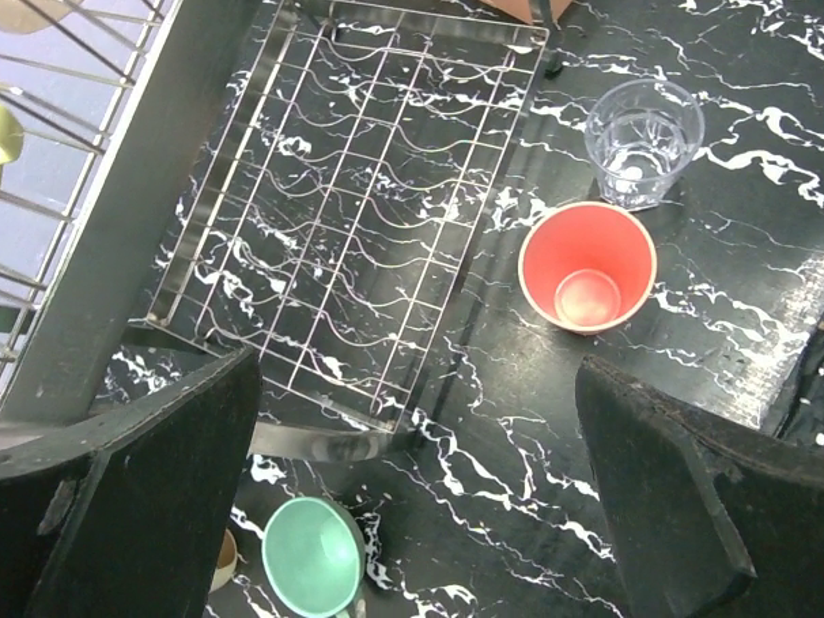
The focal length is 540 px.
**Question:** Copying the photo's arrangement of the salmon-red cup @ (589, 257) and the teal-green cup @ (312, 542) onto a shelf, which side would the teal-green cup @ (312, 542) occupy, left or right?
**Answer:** Left

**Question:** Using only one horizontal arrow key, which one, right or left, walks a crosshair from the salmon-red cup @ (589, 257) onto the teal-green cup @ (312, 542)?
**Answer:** Left

